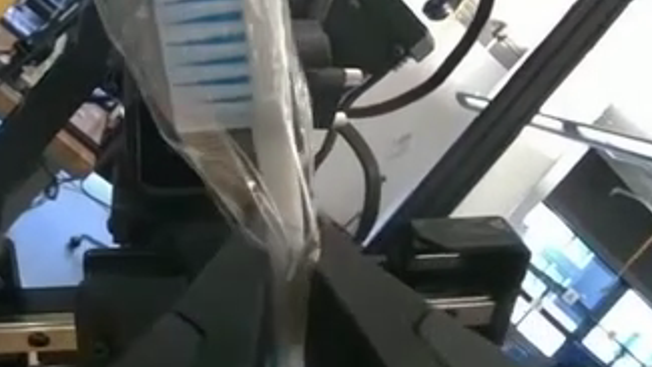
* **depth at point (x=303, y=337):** 0.09 meters.
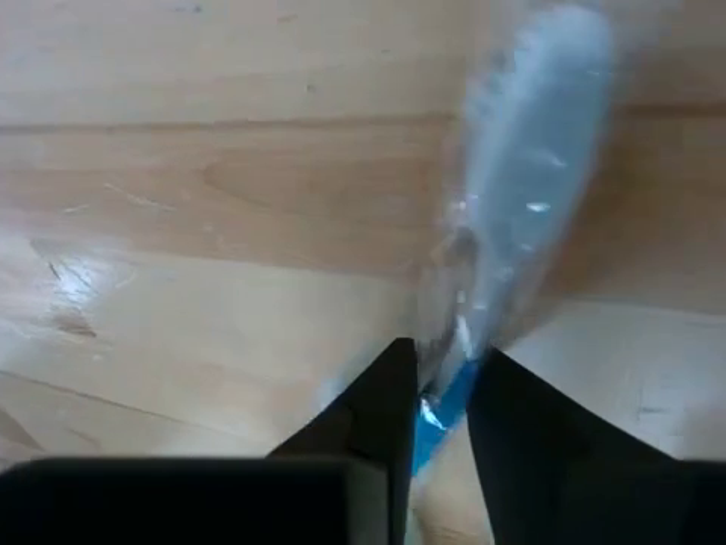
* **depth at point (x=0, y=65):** 0.12 meters.
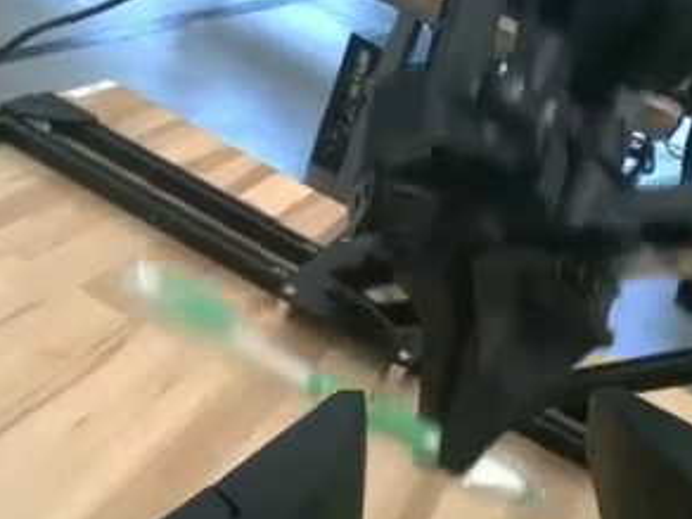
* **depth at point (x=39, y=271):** 0.59 meters.
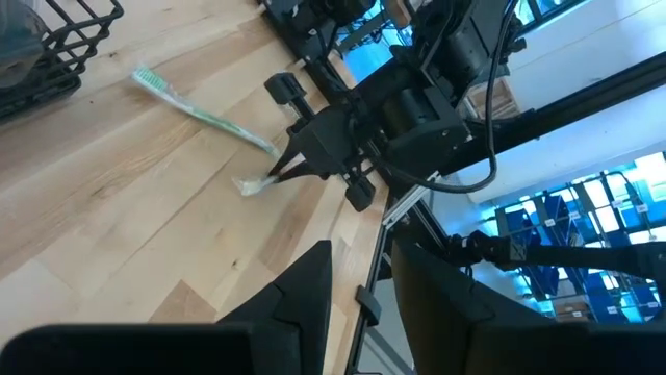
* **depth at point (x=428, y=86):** 0.32 meters.
